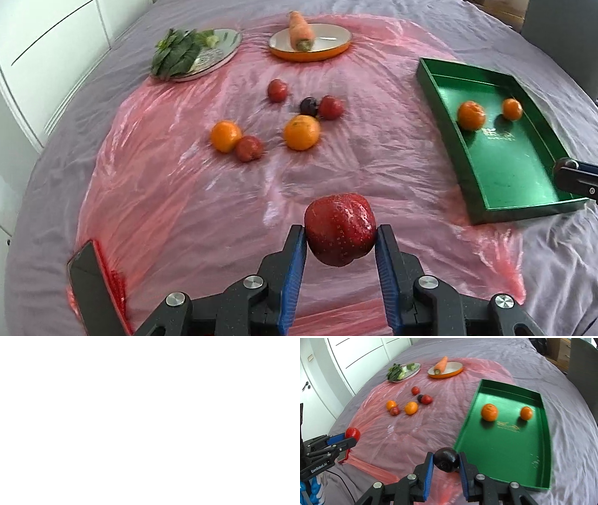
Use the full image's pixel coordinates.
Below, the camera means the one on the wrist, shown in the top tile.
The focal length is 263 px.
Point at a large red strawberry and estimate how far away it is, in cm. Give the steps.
Pixel: (340, 218)
Edge pixels: (332, 194), (349, 263)
Size in the image = √((349 − 332)² + (263 − 194)²) = 71 px
Physical size ≈ 3.3 cm
Depth = focal length × physical size ÷ size in the image = 263 × 3.3 ÷ 71 = 12.2 cm
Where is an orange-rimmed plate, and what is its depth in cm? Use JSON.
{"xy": [332, 35], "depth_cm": 51.6}
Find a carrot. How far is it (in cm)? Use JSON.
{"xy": [300, 30], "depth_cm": 45.2}
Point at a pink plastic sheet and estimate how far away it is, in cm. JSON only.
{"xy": [174, 184], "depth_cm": 26.9}
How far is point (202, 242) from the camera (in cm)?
23.2
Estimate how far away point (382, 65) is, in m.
0.431
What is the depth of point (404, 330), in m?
0.065
